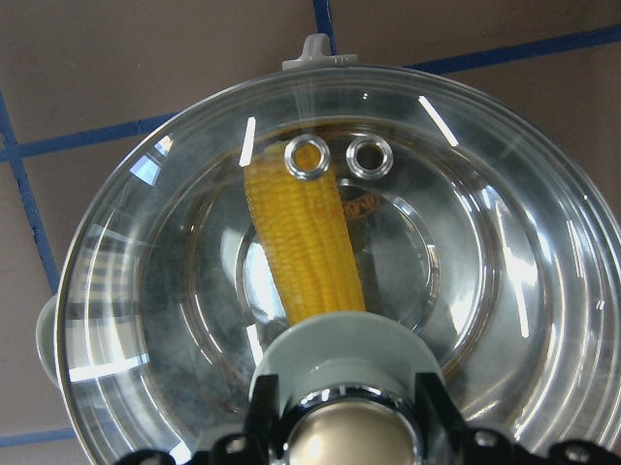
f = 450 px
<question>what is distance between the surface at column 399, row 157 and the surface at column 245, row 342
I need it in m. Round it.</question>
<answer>0.15</answer>
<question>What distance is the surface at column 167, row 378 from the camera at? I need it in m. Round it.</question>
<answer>0.24</answer>
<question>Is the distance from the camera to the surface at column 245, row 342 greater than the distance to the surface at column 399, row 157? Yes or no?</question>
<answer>yes</answer>
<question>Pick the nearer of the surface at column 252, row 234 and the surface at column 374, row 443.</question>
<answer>surface at column 374, row 443</answer>
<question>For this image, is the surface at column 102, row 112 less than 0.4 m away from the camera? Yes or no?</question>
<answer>yes</answer>
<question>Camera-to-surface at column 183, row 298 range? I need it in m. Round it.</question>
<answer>0.27</answer>
